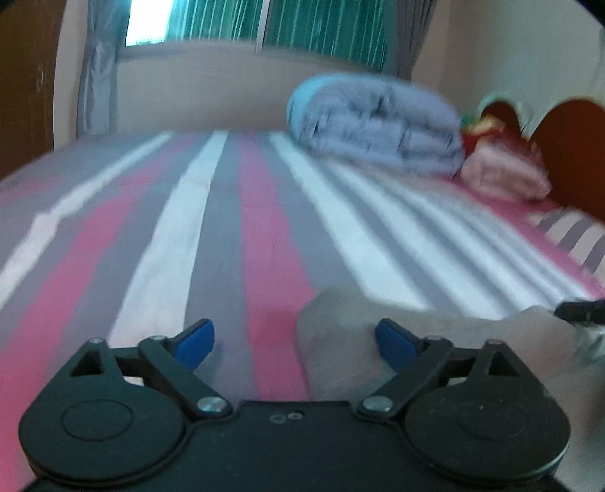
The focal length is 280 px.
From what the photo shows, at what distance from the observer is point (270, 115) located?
137.2 cm

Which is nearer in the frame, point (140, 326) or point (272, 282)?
point (140, 326)

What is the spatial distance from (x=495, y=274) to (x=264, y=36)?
1.607 meters

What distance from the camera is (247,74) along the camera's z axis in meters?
1.237

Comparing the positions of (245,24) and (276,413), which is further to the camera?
(245,24)

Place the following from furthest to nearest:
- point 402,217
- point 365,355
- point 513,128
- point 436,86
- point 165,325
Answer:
1. point 436,86
2. point 513,128
3. point 402,217
4. point 165,325
5. point 365,355

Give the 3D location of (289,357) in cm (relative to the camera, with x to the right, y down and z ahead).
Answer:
(-0.5, 5.7, 15.4)

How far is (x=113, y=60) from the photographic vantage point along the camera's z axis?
0.875m

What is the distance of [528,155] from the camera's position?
785 millimetres

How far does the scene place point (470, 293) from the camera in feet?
0.795

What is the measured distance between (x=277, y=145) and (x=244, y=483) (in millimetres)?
786

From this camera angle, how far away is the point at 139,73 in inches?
41.08

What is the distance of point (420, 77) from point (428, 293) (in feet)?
6.045

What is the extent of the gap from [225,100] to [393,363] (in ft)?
4.919

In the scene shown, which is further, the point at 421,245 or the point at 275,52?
the point at 275,52

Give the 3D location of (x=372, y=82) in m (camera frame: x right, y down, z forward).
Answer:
(0.208, -0.485, 0.648)

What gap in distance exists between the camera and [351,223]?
336mm

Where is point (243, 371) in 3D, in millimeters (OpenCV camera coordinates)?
(-29, 62, 142)

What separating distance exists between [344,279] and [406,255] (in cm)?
9.8

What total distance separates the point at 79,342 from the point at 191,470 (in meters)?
0.145

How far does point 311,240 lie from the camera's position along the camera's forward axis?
0.923 feet

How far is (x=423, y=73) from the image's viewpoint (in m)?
1.421

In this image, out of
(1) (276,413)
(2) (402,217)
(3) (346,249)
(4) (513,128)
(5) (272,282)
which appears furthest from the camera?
(4) (513,128)
